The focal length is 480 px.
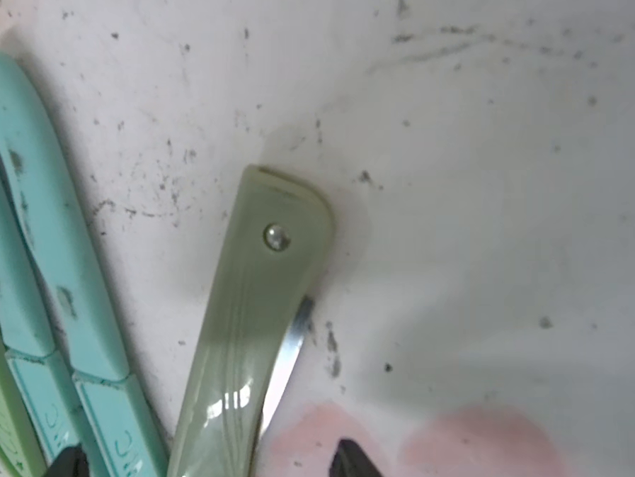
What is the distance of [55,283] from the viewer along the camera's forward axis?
119mm

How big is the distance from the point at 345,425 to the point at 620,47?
0.086m

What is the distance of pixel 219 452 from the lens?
123 millimetres

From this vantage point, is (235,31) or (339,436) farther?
(339,436)

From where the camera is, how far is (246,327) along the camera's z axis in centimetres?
11.1

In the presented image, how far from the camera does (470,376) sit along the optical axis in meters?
0.109

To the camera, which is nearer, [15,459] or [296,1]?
[296,1]

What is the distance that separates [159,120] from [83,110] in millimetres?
23

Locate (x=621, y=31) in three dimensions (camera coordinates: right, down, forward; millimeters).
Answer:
(45, -30, 85)

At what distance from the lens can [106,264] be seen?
4.89 inches

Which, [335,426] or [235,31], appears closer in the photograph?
[235,31]

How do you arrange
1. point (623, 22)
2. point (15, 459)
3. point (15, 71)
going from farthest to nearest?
point (15, 459), point (15, 71), point (623, 22)

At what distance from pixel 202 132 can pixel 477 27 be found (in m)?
0.056

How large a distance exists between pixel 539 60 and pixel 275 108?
0.046 m

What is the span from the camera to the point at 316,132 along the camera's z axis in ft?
0.328

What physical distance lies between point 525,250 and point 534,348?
0.72 inches

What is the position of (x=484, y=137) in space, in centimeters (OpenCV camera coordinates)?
(2.8, -1.7, 9.4)

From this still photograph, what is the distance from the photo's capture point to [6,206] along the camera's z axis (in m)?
0.120

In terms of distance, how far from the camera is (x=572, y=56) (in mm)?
88

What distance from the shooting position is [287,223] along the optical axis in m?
0.103

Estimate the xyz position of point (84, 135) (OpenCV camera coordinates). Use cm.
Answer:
(-6.1, -2.5, 11.3)

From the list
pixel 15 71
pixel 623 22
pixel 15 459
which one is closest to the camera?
pixel 623 22

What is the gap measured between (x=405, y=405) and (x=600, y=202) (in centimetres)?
5.3
